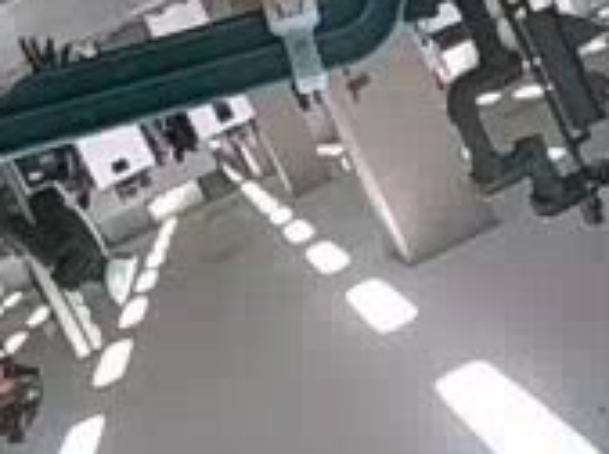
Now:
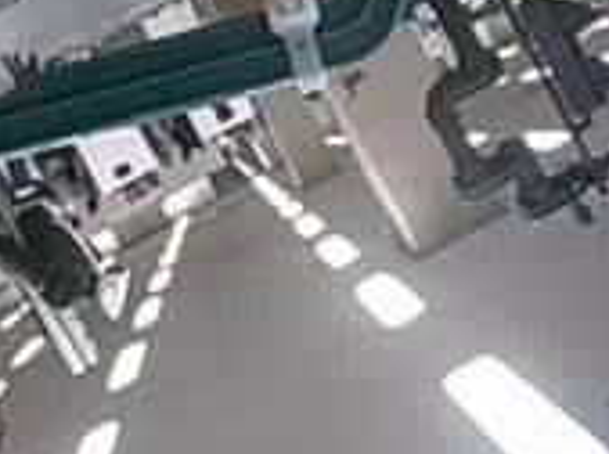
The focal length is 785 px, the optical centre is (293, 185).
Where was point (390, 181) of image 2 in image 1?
[386, 188]
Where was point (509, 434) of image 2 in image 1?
[501, 436]
